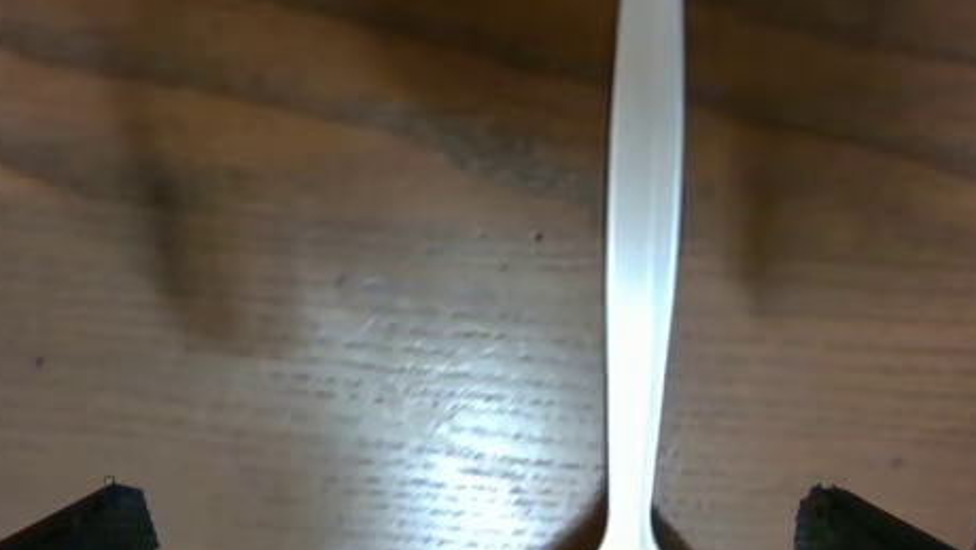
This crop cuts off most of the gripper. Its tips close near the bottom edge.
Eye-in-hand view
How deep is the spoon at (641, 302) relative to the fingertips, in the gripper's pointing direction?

Approximately 3.4cm

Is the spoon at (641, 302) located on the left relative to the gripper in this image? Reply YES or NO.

NO

